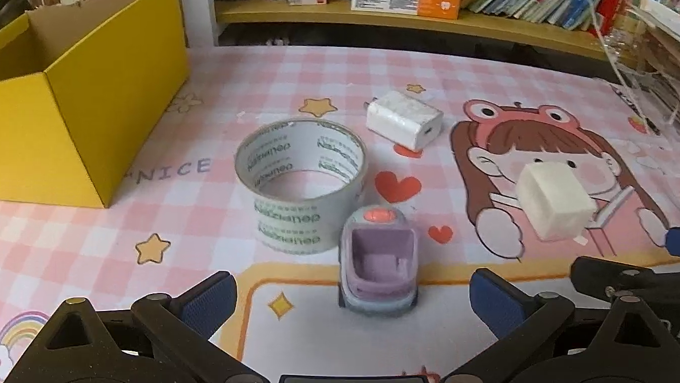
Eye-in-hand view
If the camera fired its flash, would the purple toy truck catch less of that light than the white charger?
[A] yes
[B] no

B

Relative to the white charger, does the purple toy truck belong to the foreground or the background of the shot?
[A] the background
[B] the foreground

B

